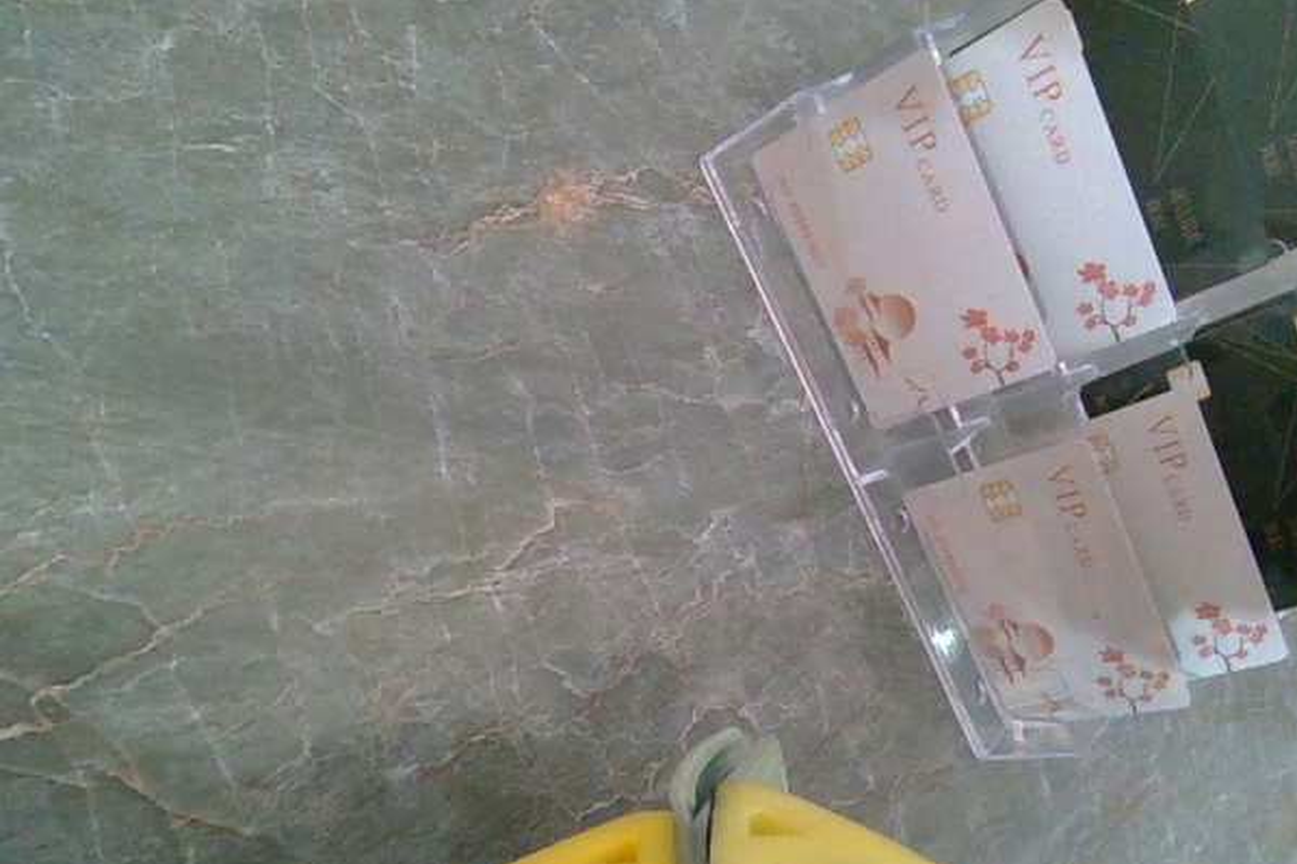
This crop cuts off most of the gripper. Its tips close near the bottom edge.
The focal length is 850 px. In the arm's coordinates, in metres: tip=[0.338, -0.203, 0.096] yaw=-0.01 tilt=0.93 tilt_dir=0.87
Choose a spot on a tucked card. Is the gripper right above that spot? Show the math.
Tucked card: pixel (878, 195)
Going straight down, the gripper lands at: (404, 780)
Offset right in the image: about 0.104 m
Offset up in the image: about 0.143 m
Image right, in the arm's axes = (cos(yaw), sin(yaw)) = (cos(-0.01), sin(-0.01)) = (1.000, -0.010)
Image up, in the arm's axes = (-sin(yaw), cos(yaw)) = (0.010, 1.000)
Move = offset right * image right + offset up * image up = 0.104 * (1.000, -0.010) + 0.143 * (0.010, 1.000) = (0.105, 0.142) m
New position = tip + move = (0.338, -0.203) + (0.105, 0.142) = (0.443, -0.061) m
Distance to move = sqrt(0.105^2 + 0.142^2) = 0.177 m
Lined up (within 0.02 m)? 0.177 >= 0.02, so no
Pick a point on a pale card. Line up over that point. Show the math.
Pale card: pixel (1023, 531)
Going straight down, the gripper lands at: (404, 780)
Offset right in the image: about 0.162 m
Offset up in the image: about 0.061 m
Image right, in the arm's axes = (cos(yaw), sin(yaw)) = (cos(-0.01), sin(-0.01)) = (1.000, -0.010)
Image up, in the arm's axes = (-sin(yaw), cos(yaw)) = (0.010, 1.000)
Move = offset right * image right + offset up * image up = 0.162 * (1.000, -0.010) + 0.061 * (0.010, 1.000) = (0.163, 0.059) m
New position = tip + move = (0.338, -0.203) + (0.163, 0.059) = (0.501, -0.144) m
Distance to move = sqrt(0.163^2 + 0.059^2) = 0.173 m
Already lined up (within 0.02 m)? 0.173 >= 0.02, so no
